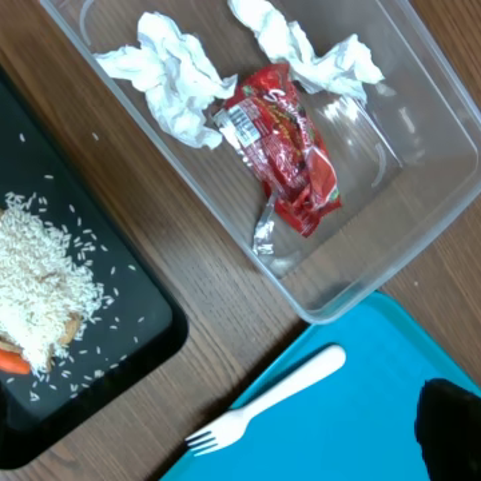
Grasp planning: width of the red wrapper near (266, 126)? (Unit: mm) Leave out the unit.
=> 62
